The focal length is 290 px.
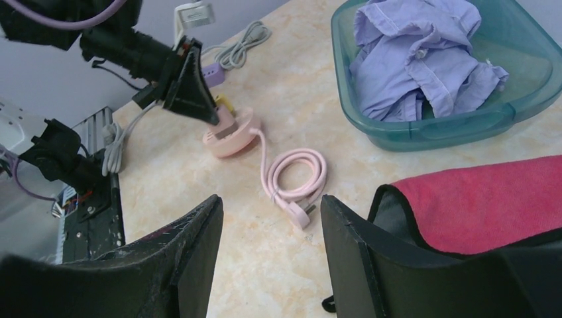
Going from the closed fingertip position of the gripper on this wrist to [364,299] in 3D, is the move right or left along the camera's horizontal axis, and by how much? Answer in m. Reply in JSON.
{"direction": "right", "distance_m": 0.027}

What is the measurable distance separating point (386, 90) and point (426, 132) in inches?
4.66

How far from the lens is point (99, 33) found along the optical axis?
1.194 feet

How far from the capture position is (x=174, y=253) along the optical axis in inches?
3.08

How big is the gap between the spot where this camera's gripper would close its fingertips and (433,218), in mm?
248

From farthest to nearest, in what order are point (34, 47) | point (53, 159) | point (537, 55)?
point (34, 47) → point (53, 159) → point (537, 55)

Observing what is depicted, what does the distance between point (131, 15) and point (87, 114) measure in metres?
0.593

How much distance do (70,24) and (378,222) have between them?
439mm

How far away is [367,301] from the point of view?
76mm

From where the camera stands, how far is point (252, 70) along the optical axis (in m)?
0.675

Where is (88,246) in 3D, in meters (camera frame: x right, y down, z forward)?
(-0.342, 0.152, 0.503)

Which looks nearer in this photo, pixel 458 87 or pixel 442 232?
pixel 442 232

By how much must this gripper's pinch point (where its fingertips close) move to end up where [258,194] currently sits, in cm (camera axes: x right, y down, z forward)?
(-3.1, 3.2, 30.1)

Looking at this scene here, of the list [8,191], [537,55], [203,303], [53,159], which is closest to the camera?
[203,303]

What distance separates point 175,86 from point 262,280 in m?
0.288

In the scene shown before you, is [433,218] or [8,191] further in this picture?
[8,191]

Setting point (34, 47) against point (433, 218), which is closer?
point (433, 218)

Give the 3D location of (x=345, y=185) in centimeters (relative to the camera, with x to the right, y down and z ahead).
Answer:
(9.1, 3.5, 40.6)

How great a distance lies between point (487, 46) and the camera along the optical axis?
1.453 feet

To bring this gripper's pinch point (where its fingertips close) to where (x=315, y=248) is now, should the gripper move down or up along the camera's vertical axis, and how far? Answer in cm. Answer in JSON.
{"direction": "down", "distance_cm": 9.2}

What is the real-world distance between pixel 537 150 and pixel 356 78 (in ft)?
0.852

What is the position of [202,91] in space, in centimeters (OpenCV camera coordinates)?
(-11.8, -10.5, 42.8)

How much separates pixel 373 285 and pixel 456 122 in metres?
0.307

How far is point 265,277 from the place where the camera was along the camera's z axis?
36.7 centimetres

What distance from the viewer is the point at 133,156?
633 mm

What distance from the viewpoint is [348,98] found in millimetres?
387

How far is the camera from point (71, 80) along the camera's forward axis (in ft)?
2.463
